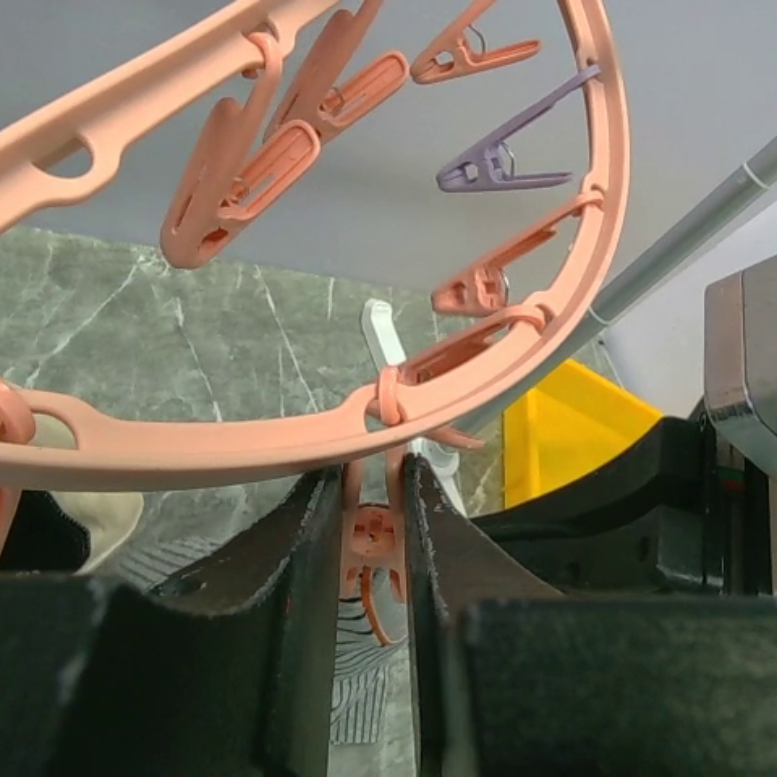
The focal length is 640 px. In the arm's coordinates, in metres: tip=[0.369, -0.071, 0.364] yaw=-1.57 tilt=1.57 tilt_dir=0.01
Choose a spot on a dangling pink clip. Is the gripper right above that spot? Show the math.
Dangling pink clip: pixel (373, 546)
Spot straight below the gripper: (377, 467)
Error right in the image ~ 0.008 m
Error up in the image ~ -0.011 m
Image right, in the arm's axes = (cos(yaw), sin(yaw)) = (cos(-1.57), sin(-1.57)) = (0.001, -1.000)
Image up, in the arm's axes = (-sin(yaw), cos(yaw)) = (1.000, 0.001)
Move = error right * image right + error up * image up = 0.008 * (0.001, -1.000) + (-0.011) * (1.000, 0.001) = (-0.011, -0.008) m
Goal = tip + move = (0.369, -0.071) + (-0.011, -0.008) = (0.358, -0.079) m
Length of the move = sqrt((-0.011)**2 + (-0.008)**2) = 0.014 m
Lined up (within 0.02 m)? 0.014 < 0.02, so yes
